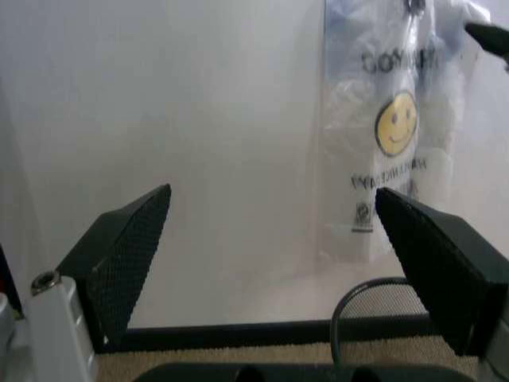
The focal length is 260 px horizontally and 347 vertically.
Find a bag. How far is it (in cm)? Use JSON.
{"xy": [390, 142], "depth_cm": 43.6}
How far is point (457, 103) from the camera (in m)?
0.476
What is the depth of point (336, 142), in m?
0.462
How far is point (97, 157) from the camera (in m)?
0.487
